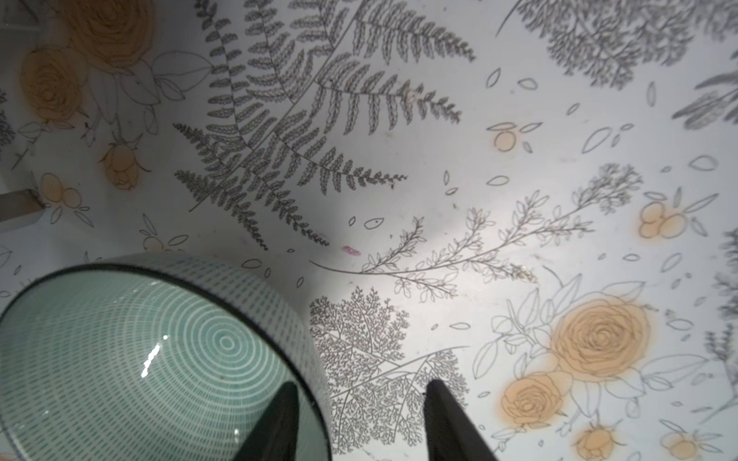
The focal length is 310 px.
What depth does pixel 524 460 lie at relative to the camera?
0.17 meters

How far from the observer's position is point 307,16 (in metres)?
0.11

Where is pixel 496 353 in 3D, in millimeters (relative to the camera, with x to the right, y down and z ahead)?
(59, 53, 150)

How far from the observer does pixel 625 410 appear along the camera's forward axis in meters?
0.15

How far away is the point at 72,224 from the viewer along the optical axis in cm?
14.5

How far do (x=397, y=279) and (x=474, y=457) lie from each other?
8.0 centimetres

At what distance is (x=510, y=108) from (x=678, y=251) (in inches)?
3.44

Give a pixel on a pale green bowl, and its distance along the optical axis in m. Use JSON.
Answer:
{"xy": [157, 365], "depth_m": 0.144}

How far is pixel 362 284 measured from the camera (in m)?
0.14

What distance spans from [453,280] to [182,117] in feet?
0.43

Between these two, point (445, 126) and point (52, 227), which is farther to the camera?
point (52, 227)

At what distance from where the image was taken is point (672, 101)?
4.43 inches

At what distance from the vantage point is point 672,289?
13.5 centimetres

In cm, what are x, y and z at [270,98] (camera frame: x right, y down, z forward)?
(-3.9, -4.9, 12.1)

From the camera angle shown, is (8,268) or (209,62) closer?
(209,62)

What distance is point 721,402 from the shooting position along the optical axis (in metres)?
0.15

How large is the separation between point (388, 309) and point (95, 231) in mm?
143
